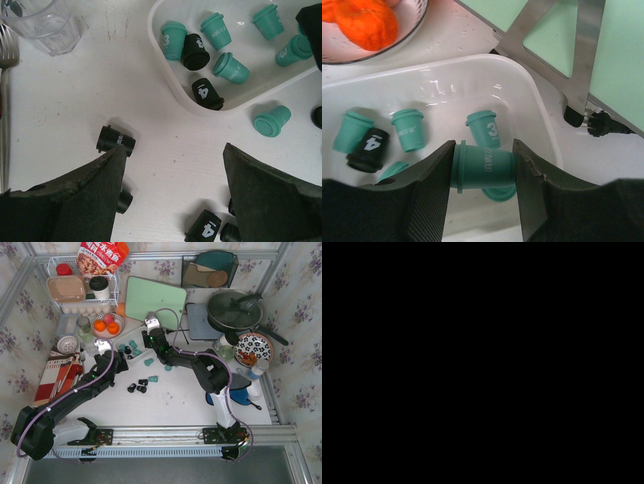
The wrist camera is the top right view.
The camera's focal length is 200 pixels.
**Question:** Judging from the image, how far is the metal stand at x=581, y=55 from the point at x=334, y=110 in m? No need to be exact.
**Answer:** Roughly 0.26 meters.

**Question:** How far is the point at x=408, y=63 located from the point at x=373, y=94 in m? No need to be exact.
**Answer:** Roughly 0.08 meters.

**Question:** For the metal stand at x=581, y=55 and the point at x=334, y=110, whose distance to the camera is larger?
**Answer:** The point at x=334, y=110.

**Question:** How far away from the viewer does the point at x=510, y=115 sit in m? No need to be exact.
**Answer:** Roughly 0.25 meters.

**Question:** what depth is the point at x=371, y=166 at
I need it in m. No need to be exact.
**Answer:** Roughly 0.20 meters.

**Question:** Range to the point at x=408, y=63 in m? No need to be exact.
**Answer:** Roughly 0.28 meters.

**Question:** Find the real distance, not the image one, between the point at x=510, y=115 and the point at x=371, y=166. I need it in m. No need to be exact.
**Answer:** Roughly 0.17 meters.

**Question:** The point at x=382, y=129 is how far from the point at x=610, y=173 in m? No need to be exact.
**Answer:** Roughly 0.26 meters.

